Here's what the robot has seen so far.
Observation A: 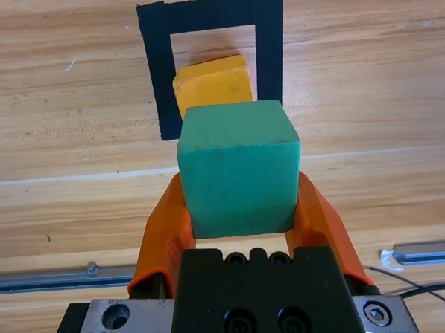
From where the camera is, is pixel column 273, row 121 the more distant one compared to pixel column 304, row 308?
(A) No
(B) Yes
B
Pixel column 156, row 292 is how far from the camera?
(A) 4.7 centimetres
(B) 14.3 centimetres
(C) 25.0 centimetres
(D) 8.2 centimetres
D
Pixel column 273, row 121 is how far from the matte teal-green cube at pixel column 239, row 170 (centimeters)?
2.3 centimetres
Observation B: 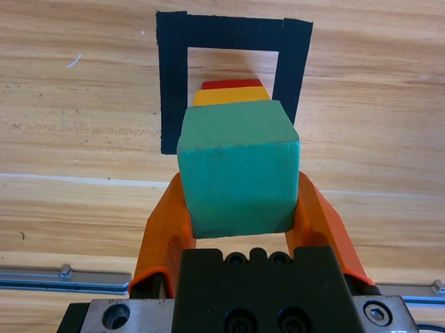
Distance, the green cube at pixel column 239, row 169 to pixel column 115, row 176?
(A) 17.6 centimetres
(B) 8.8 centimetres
A
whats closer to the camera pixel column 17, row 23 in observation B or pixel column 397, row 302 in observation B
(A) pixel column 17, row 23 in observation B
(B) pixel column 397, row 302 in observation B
B
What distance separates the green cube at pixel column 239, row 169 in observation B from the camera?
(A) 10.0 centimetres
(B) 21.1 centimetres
A
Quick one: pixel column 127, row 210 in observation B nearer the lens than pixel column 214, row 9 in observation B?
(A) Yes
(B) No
B
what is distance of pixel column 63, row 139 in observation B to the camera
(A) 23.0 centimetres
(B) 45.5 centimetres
A
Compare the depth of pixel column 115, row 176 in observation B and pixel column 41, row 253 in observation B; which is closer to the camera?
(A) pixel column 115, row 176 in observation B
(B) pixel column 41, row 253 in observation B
A
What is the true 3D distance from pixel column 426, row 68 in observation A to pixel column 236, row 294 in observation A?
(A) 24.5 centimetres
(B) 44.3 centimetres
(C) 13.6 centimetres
A
